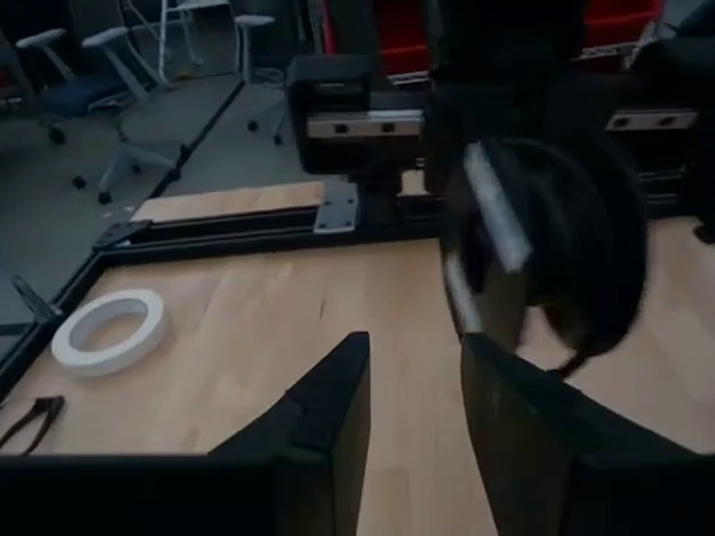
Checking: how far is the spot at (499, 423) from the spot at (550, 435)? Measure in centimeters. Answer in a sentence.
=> The segment joining the spot at (499, 423) and the spot at (550, 435) has a length of 1.8 cm.
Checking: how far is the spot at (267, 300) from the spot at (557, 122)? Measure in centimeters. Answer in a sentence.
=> The segment joining the spot at (267, 300) and the spot at (557, 122) has a length of 40.8 cm.
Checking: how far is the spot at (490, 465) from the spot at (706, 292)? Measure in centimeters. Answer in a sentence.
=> The segment joining the spot at (490, 465) and the spot at (706, 292) has a length of 46.5 cm.
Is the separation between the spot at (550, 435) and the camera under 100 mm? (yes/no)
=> Yes
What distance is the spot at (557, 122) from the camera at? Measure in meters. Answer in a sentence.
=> From where the picture was taken, the spot at (557, 122) is about 0.180 m away.
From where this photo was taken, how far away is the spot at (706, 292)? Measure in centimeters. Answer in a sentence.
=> From the viewpoint of this photo, the spot at (706, 292) is 43.8 cm away.
